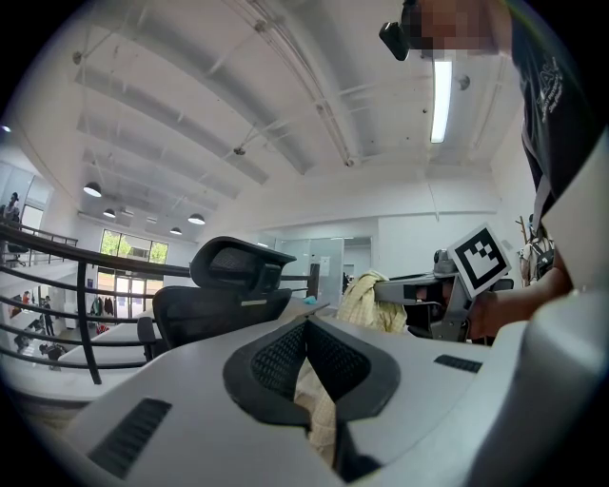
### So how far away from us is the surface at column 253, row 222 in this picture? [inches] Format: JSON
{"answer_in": 158.7}

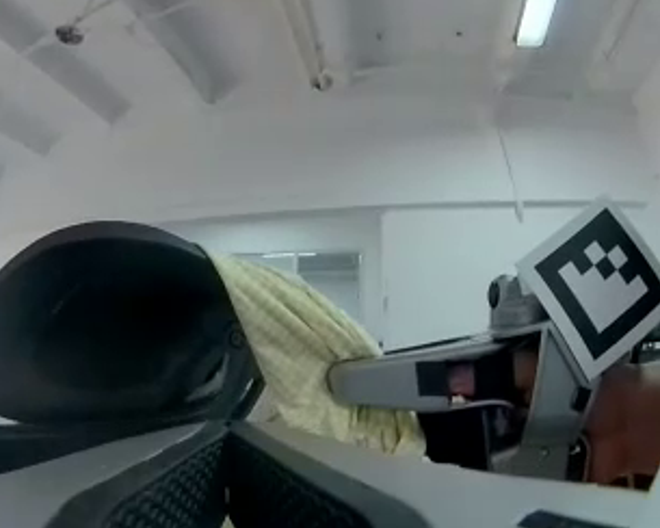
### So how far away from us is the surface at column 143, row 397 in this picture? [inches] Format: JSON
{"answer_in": 8.5}

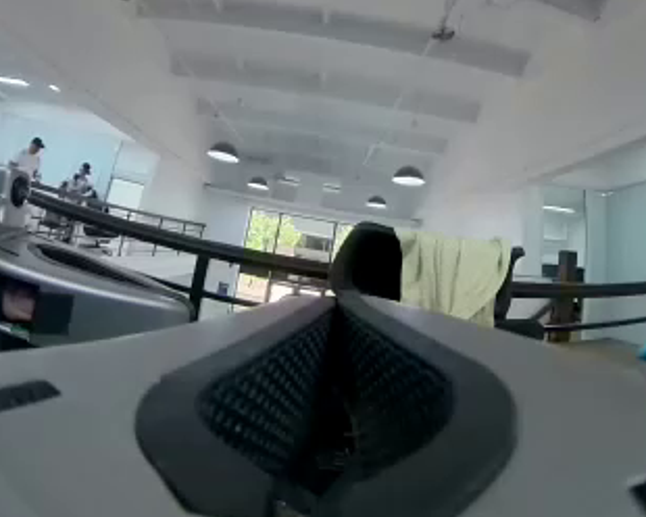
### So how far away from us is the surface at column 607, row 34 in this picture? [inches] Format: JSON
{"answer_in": 67.6}

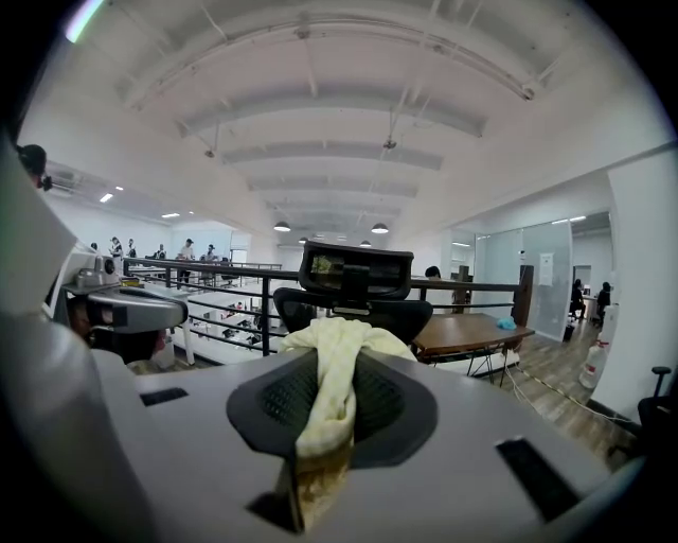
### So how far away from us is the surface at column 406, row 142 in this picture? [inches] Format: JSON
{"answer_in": 98.9}

